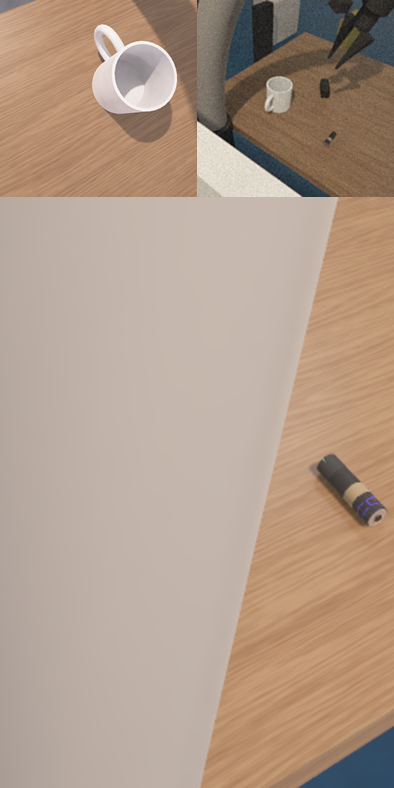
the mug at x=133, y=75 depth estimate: 36.0 centimetres
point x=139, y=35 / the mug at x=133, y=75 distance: 5.7 centimetres
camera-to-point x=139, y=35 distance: 37.1 centimetres
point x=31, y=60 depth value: 33.0 centimetres
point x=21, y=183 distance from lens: 31.6 centimetres
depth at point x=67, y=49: 34.3 centimetres
